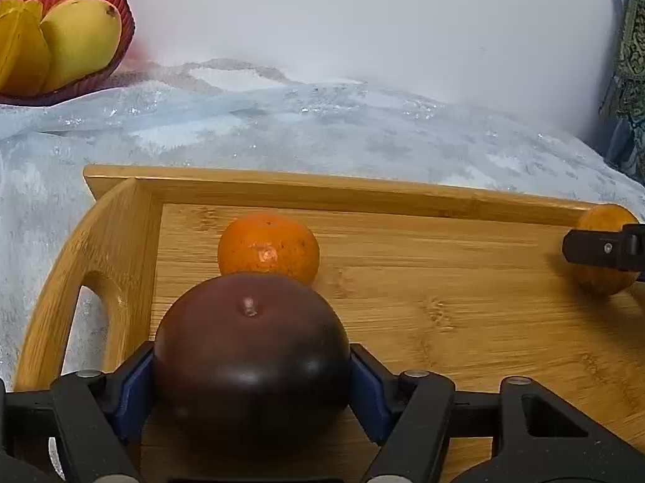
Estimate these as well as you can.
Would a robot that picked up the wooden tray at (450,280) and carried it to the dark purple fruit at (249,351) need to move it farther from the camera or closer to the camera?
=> Closer
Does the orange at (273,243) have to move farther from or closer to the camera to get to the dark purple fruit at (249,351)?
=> Closer
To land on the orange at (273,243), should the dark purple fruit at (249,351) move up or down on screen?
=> Up
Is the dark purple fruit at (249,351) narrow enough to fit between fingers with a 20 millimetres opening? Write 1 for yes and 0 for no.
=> 0
